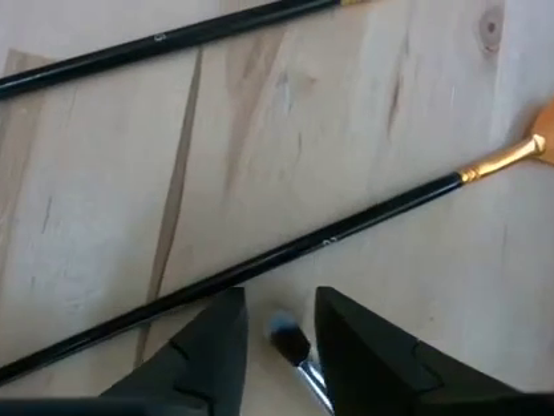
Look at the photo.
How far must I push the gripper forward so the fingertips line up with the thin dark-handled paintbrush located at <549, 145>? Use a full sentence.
The thin dark-handled paintbrush located at <549, 145> lies ahead of the gripper tips, along the gripper axis, by 2.0 centimeters.

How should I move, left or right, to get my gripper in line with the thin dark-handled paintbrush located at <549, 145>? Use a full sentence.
Horizontally, the thin dark-handled paintbrush located at <549, 145> is offset from the gripper to the right.

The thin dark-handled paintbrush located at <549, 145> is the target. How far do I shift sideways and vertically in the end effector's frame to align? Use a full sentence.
In the gripper's own frame, pointing the fingers straight at the thin dark-handled paintbrush located at <549, 145> calls for a shift of 7.0 centimeters to the right and 3.8 centimeters up.

